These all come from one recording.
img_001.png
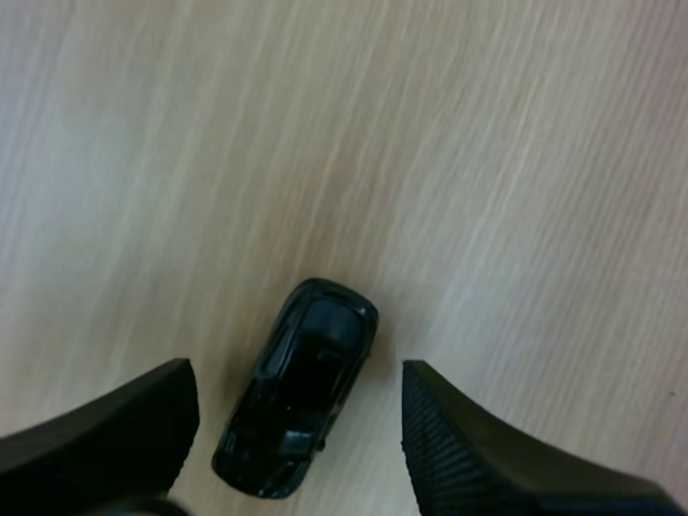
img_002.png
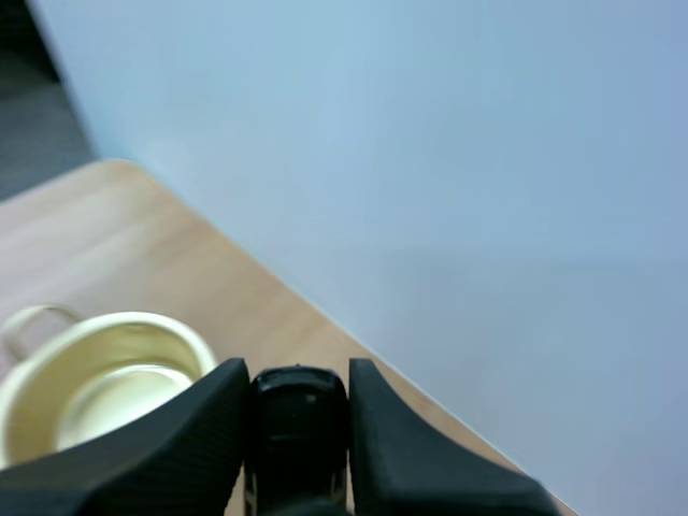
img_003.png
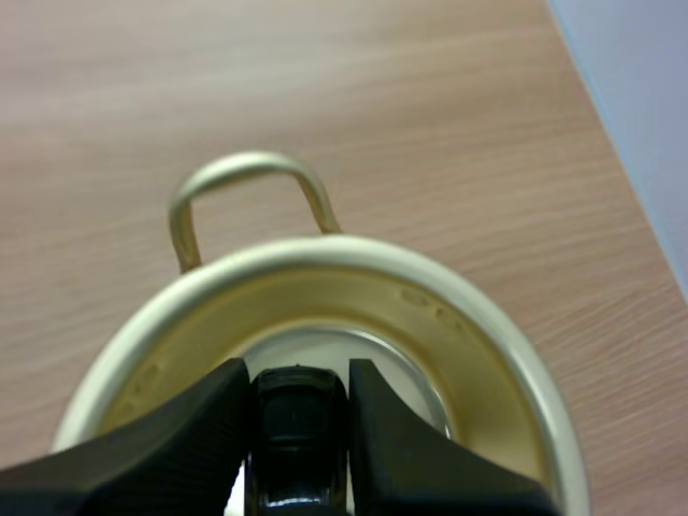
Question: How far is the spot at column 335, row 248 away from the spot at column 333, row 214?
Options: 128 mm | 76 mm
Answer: 76 mm

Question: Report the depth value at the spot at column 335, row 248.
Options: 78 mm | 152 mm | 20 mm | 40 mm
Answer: 152 mm

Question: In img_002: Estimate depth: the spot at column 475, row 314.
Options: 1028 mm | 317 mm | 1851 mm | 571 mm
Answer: 317 mm

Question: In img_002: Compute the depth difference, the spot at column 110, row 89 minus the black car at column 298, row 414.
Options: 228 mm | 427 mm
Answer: 427 mm

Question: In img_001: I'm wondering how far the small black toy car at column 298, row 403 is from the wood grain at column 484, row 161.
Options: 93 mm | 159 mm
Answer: 93 mm

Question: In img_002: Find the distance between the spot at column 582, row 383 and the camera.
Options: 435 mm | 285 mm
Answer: 285 mm

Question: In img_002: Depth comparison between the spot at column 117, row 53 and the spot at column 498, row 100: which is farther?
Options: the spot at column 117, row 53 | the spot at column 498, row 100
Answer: the spot at column 117, row 53

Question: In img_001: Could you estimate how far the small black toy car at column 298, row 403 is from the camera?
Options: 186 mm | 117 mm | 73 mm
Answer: 117 mm

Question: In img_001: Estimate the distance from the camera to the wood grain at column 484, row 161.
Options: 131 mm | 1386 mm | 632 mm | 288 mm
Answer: 131 mm

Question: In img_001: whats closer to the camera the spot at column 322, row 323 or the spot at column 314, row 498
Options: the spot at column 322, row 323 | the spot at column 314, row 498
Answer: the spot at column 322, row 323

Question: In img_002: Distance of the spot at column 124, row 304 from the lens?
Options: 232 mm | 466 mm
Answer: 466 mm

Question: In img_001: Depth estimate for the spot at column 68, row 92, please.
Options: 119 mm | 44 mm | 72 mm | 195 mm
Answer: 119 mm

